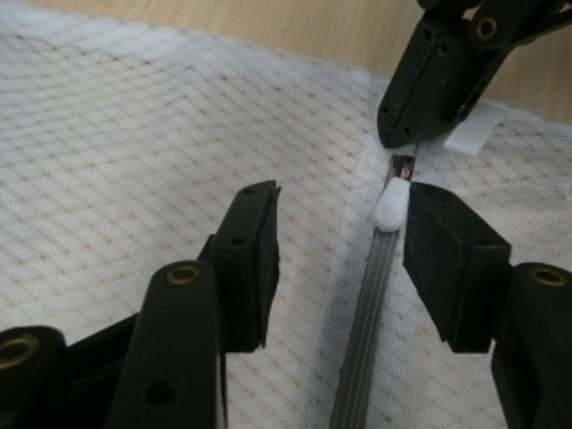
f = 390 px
**Question:** Work out how far the spot at [333, 61] is from the camera's viewpoint. Measure in cm.
**Answer:** 14.7

**Question:** Distance from the spot at [326, 220] to the spot at [333, 61] (cm)?
**Answer:** 6.3

**Question:** What margin of depth does the spot at [65, 122] have over the spot at [383, 345] (cm)?
**Answer:** 3.1

**Question:** What is the true 3D distance from the spot at [349, 336] to the spot at [317, 326] (cm)?
**Answer:** 1.0

**Question:** What's the z-distance of the spot at [68, 208] from the camera (cm)?
**Answer:** 13.6

